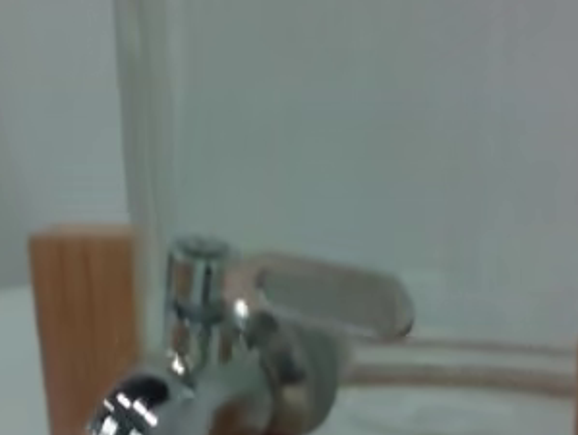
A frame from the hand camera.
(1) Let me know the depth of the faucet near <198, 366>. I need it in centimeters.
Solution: 22.9 cm
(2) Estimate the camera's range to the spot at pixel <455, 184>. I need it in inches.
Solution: 9.1 in
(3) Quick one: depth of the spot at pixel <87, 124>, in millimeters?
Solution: 656 mm
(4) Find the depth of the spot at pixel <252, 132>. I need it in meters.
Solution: 0.231 m
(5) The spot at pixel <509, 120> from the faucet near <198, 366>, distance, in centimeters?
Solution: 7.6 cm
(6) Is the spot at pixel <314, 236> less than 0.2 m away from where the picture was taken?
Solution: no
